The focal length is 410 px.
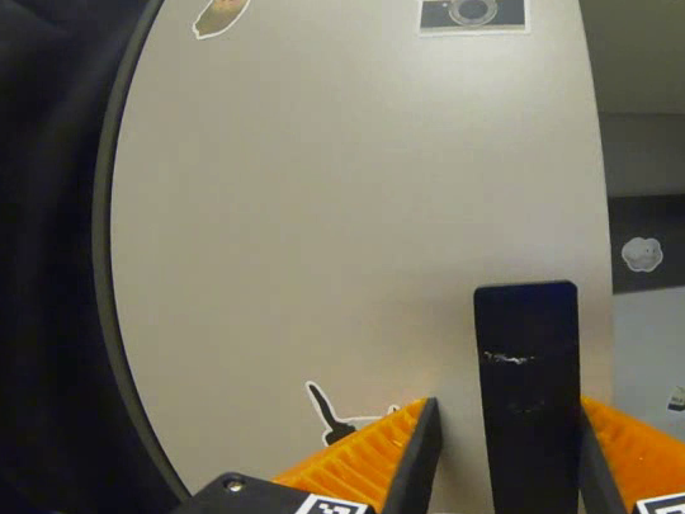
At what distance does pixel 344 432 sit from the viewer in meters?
0.161

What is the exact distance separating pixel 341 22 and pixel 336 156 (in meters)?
0.071

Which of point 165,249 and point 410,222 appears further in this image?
point 165,249

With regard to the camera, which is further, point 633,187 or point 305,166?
point 633,187

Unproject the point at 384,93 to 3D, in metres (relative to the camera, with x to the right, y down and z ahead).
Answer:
(0.013, -0.071, 0.145)

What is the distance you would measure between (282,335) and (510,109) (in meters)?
0.134

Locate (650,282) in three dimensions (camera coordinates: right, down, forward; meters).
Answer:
(0.319, 0.039, 0.338)

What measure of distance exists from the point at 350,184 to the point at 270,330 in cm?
7.6

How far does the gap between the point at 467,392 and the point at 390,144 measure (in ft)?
0.356

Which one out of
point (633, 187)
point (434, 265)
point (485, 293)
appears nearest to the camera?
point (485, 293)

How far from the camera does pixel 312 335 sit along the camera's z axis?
161 millimetres

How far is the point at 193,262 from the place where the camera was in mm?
185

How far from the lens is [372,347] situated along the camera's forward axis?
0.152 metres

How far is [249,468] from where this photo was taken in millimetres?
188

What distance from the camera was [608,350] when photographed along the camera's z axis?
0.118 m

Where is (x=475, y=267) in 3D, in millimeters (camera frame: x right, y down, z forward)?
(45, 4, 134)

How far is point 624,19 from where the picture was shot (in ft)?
0.541

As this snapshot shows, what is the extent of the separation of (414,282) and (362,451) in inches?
2.72

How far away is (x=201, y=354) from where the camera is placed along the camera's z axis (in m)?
0.188

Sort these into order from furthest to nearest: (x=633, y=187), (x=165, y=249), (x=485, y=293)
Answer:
1. (x=633, y=187)
2. (x=165, y=249)
3. (x=485, y=293)

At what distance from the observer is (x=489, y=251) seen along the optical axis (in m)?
0.132

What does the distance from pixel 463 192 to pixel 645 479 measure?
11.7cm
